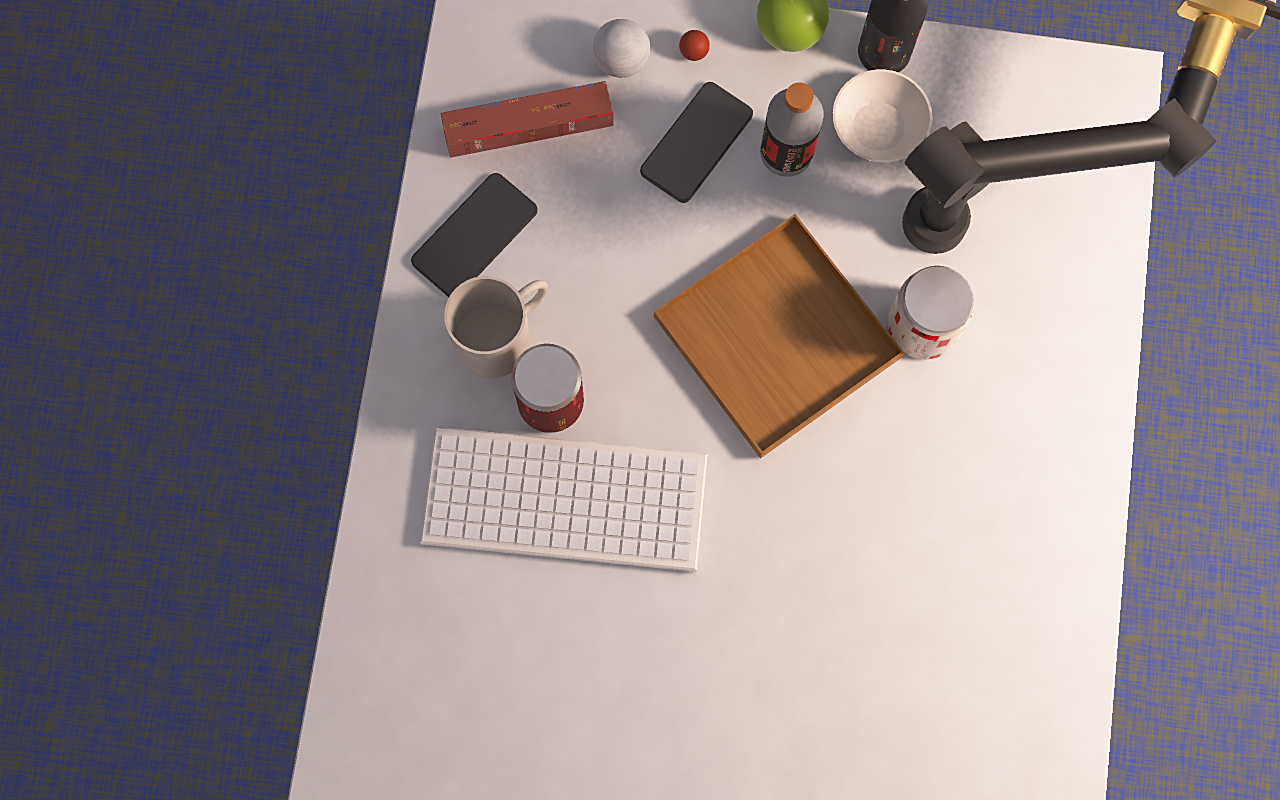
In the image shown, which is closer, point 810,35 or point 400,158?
point 810,35

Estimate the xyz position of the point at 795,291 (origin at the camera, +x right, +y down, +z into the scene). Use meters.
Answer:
(0.176, -0.122, 2.024)

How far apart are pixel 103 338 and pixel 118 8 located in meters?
0.536

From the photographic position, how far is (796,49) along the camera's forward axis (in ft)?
6.758

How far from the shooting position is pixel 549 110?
2.038m

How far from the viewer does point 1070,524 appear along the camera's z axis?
1.966 metres

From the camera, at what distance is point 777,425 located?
198.7 cm

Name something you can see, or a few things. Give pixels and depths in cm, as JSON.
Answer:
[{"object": "bowl", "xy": [882, 115], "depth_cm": 207.5}, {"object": "keyboard", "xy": [564, 499], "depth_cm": 195.1}]

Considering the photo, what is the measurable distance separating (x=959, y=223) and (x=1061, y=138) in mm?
217

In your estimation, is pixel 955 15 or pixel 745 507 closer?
pixel 745 507

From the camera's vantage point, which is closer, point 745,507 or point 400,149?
point 745,507

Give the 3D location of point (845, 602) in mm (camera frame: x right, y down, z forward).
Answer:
(223, 219, 1943)

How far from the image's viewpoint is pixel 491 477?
6.419 ft

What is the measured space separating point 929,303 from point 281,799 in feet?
3.967

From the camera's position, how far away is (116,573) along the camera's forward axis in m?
2.592

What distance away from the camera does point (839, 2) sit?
110.83 inches

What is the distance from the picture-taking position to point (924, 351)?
6.470ft

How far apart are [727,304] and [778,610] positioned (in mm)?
348
